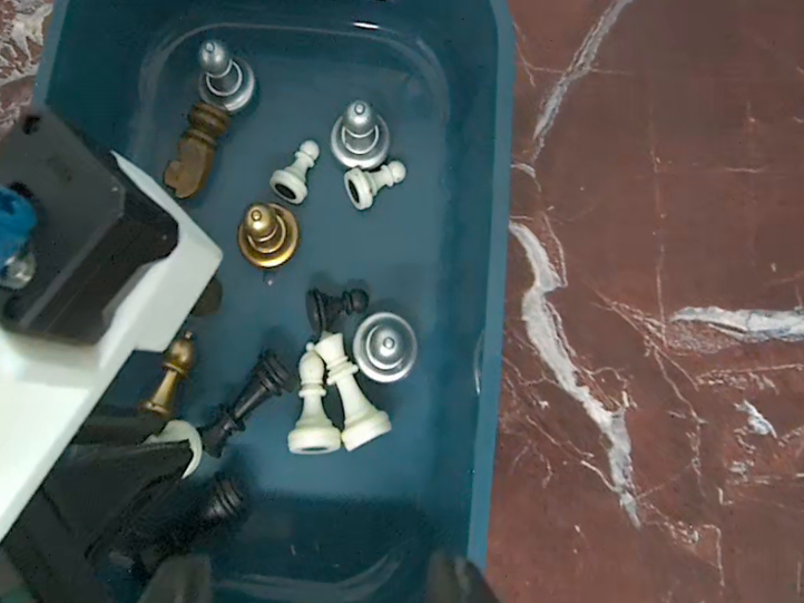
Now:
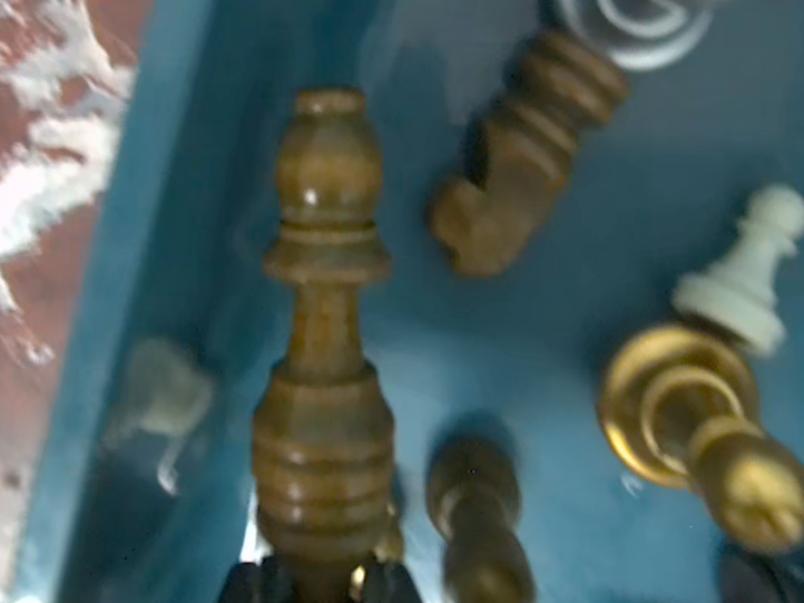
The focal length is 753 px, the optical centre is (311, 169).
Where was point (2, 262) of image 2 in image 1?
out of view
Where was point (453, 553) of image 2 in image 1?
hidden
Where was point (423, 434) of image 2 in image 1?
hidden
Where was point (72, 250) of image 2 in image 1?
hidden
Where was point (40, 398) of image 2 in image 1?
out of view
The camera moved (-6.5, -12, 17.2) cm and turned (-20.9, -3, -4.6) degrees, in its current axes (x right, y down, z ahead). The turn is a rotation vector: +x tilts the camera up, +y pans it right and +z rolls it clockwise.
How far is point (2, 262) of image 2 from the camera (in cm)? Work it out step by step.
Match in image 1: out of view, so can't triangulate
Depth ≈ 14.6 cm
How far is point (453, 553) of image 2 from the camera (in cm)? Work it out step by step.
Match in image 1: hidden, so can't triangulate
Depth ≈ 11.6 cm
